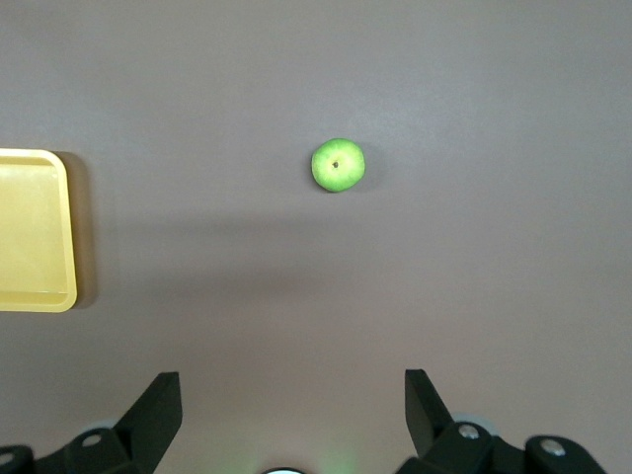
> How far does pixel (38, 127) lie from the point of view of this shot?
Approx. 600 millimetres
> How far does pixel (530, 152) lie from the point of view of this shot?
Approx. 590 millimetres
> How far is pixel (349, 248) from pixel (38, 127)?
Approx. 531 millimetres
